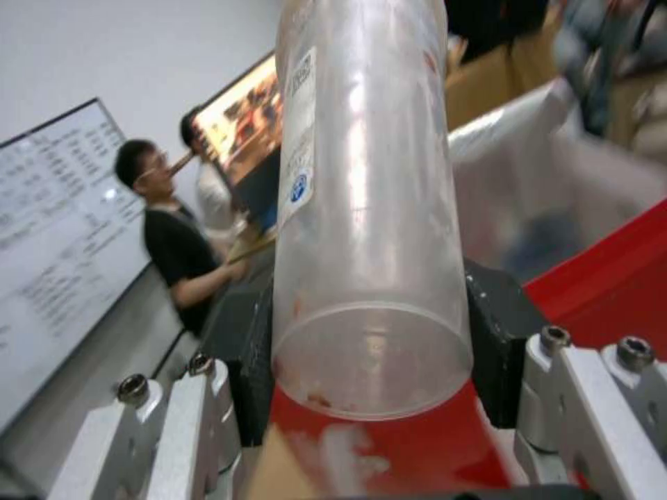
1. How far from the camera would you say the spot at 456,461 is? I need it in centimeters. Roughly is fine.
approximately 19 cm
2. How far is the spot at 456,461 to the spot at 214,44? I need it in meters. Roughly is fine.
approximately 3.82 m
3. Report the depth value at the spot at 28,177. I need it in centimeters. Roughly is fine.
approximately 191 cm
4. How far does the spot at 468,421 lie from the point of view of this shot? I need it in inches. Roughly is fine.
approximately 7 in
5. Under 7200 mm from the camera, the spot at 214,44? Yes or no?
yes
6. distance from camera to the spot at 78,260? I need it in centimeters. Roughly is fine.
approximately 204 cm
